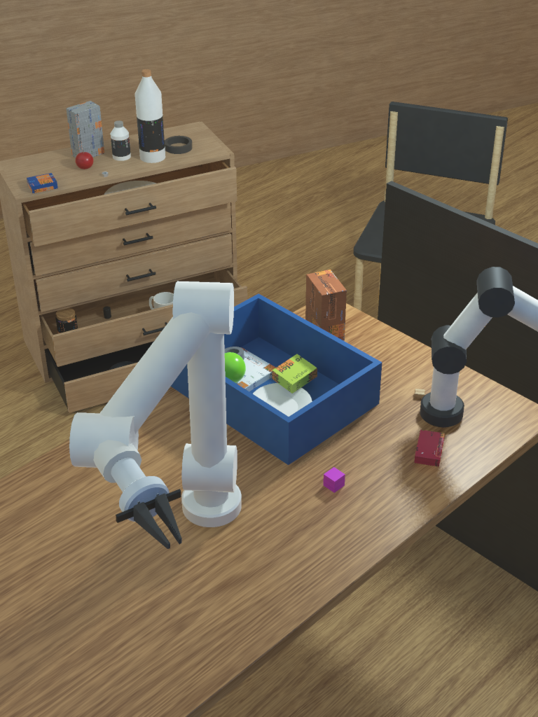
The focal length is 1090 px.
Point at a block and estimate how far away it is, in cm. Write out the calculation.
Location: (334, 479)
Endpoints: (324, 473), (343, 486)
Span in pixels = sqrt((343 - 324)^2 + (486 - 473)^2) = 23 px
Actual span ≈ 5.0 cm
Distance from the camera = focal length * actual span / span in pixels = 1090 * 5.0 / 23 = 237.0 cm
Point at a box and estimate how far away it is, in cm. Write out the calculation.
Location: (429, 448)
Endpoints: (416, 445), (441, 450)
Span in pixels = sqrt((441 - 416)^2 + (450 - 445)^2) = 25 px
Actual span ≈ 5.4 cm
Distance from the camera = focal length * actual span / span in pixels = 1090 * 5.4 / 25 = 235.4 cm
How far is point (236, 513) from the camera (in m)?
2.232
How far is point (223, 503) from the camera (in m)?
2.226
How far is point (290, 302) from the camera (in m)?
4.410
